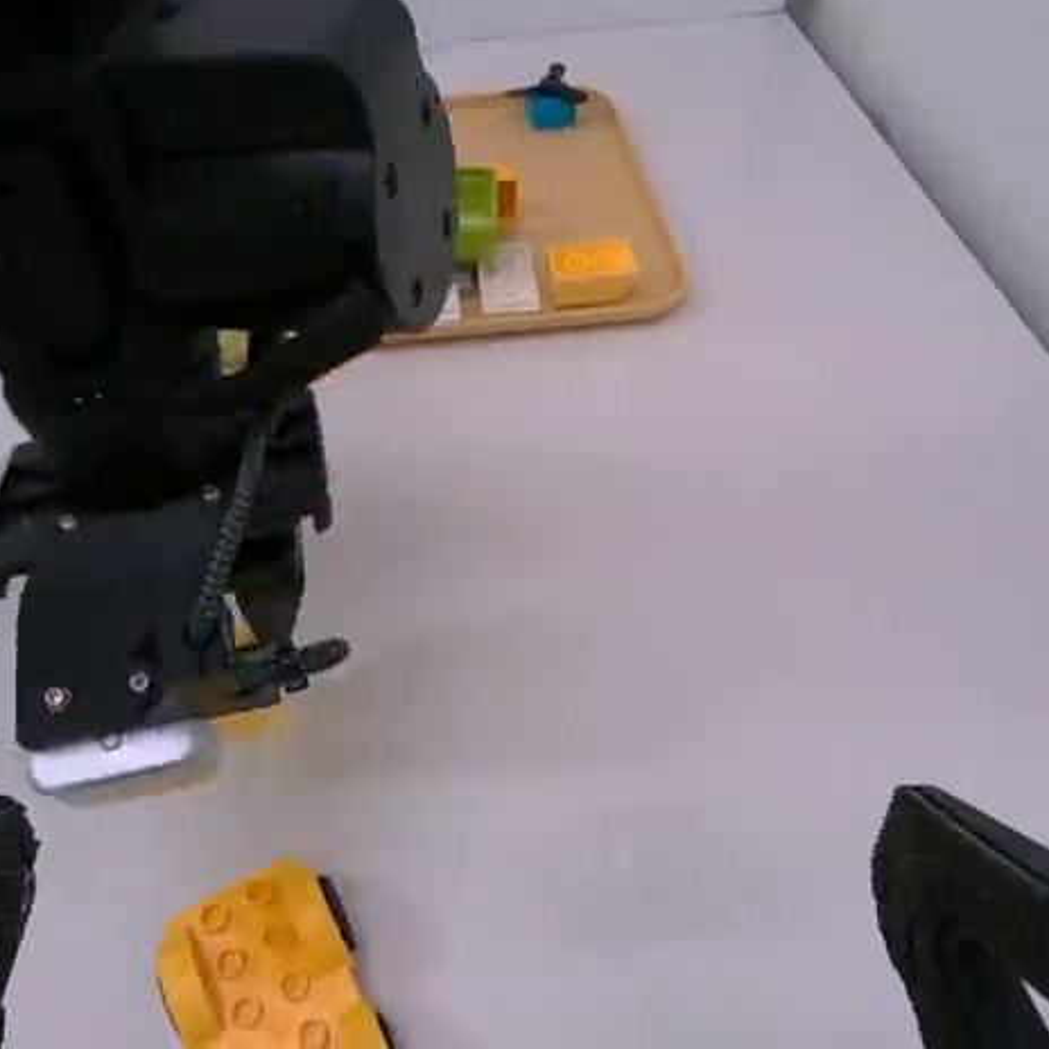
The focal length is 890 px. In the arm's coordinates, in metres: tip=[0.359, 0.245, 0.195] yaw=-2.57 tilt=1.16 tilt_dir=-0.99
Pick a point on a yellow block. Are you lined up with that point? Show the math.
Yellow block: pixel (595, 274)
Where the gripper would land if it went straight down: below the picture
Gap right in the picture ≈ 0.070 m
Gap up in the picture ≈ 0.391 m
Picture right, in the arm's axes = (cos(yaw), sin(yaw)) = (cos(-2.57), sin(-2.57)) = (-0.841, -0.541)
Picture up, in the arm's axes = (-sin(yaw), cos(yaw)) = (0.541, -0.841)
Move = gap right × picture right + gap up × picture up = 0.070 × (-0.841, -0.541) + 0.391 × (0.541, -0.841) = (0.153, -0.367) m
Goal = tip + move = (0.359, 0.245) + (0.153, -0.367) = (0.512, -0.122) m
Distance to move = √(0.153² + (-0.367)²) = 0.398 m
Lined up (within 0.02 m)? 0.398 ≥ 0.02, so no
